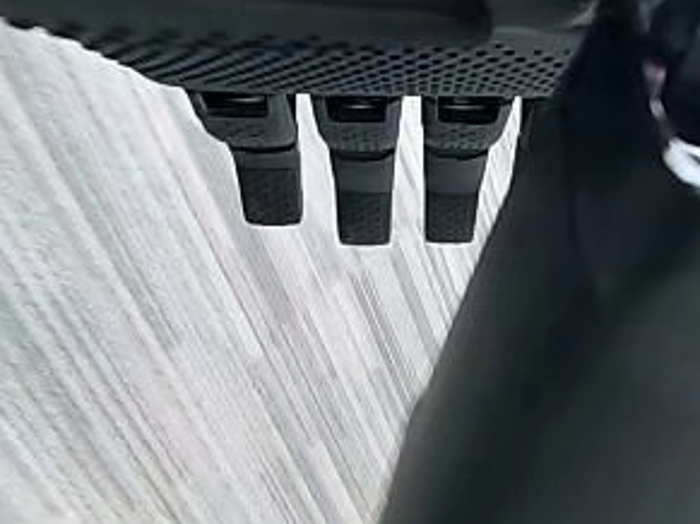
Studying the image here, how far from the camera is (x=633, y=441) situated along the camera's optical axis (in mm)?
59

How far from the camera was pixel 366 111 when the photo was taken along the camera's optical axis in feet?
0.451

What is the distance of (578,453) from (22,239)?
64.1cm

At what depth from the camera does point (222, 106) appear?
0.136 meters

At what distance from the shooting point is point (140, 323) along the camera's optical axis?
715mm

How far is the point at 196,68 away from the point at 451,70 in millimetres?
31

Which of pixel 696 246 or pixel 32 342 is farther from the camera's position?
pixel 32 342

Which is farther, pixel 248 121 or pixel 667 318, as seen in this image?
pixel 248 121

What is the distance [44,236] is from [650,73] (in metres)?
0.649

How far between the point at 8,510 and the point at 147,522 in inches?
5.25

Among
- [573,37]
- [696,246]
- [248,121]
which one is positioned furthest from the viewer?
[248,121]

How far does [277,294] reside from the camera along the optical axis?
2.644 feet

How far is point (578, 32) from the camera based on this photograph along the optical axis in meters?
0.071

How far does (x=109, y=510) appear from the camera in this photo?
0.724 metres

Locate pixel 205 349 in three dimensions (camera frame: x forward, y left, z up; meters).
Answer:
(0.763, 0.142, -0.088)

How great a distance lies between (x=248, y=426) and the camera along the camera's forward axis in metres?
0.810

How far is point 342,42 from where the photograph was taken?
7.6 centimetres

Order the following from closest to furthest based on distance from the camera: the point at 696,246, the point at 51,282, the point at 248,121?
the point at 696,246 < the point at 248,121 < the point at 51,282

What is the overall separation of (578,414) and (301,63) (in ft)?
0.167

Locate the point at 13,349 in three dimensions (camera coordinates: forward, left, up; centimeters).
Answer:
(65.3, 27.8, -7.2)

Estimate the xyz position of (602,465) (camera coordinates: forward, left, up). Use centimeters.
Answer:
(6.1, -2.2, -1.7)

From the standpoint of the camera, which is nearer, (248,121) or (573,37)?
(573,37)

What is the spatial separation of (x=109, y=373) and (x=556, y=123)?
2.284 feet
